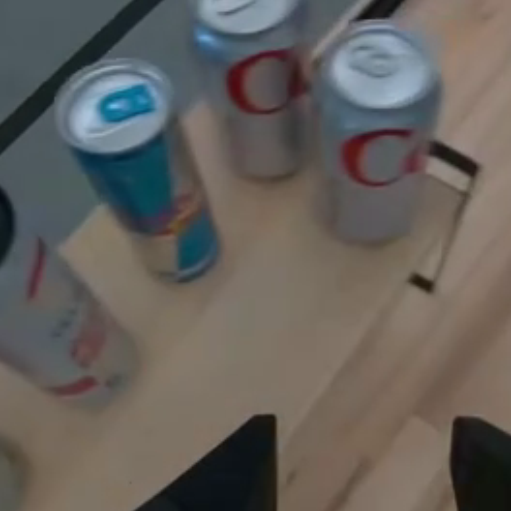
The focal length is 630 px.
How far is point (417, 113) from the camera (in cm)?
29.0
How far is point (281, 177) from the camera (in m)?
0.413
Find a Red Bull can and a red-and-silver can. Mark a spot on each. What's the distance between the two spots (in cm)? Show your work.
Red Bull can: at (120, 132), depth ≈ 26.9 cm
Red-and-silver can: at (380, 86), depth ≈ 28.8 cm
Offset in the image plane ≈ 11.7 cm
Depth offset = 28.8 - 26.9 = 1.9 cm
Straight-line distance = √(offset in the image plane² + depth offset²) = √(11.7² + 1.9²) = 11.9 cm
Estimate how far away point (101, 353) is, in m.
0.319
